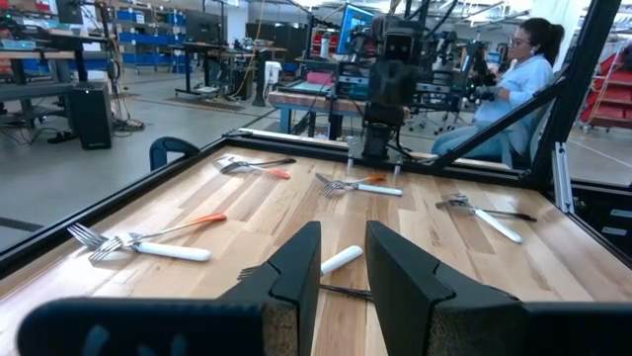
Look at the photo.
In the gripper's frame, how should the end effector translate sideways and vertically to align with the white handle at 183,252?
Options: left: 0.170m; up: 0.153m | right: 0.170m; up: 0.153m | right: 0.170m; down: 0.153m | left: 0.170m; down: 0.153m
left: 0.170m; down: 0.153m
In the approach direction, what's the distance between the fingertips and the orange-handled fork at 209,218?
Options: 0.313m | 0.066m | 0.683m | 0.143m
0.313m
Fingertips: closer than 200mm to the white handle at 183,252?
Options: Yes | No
No
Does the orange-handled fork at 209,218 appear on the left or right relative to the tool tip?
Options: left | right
left
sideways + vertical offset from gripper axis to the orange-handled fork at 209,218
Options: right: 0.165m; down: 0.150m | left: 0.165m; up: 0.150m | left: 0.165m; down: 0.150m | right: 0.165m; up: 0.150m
left: 0.165m; down: 0.150m
